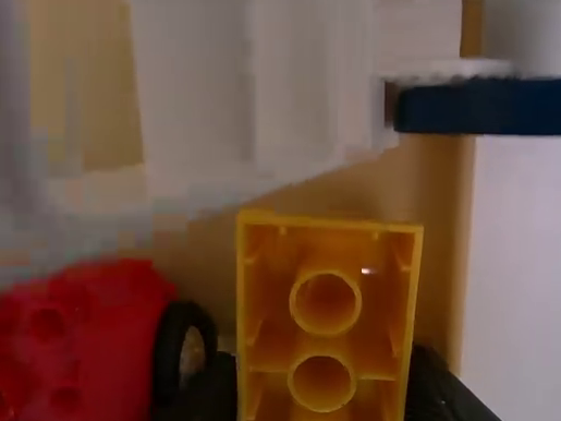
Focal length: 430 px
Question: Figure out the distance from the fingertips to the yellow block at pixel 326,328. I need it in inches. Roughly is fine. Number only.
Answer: 1

